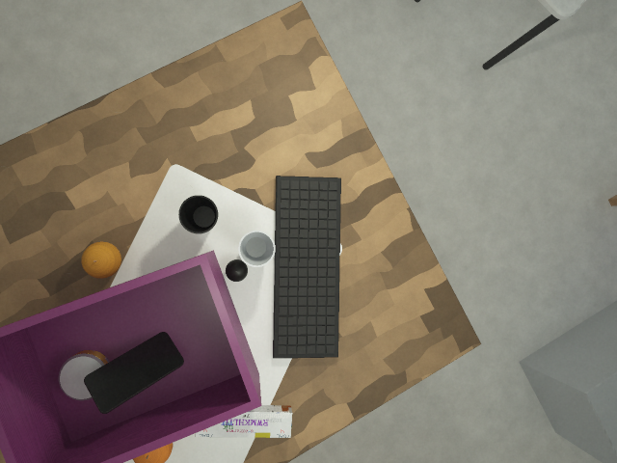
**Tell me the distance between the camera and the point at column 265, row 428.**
~860 millimeters

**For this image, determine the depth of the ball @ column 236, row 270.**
~849 millimeters

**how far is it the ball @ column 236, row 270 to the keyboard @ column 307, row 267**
~139 millimeters

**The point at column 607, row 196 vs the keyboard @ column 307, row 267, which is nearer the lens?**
the keyboard @ column 307, row 267

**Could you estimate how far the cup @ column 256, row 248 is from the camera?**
~893 millimeters

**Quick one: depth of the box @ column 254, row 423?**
~857 millimeters

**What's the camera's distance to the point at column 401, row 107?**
~1764 millimeters

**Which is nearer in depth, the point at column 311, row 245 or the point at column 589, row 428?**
the point at column 311, row 245

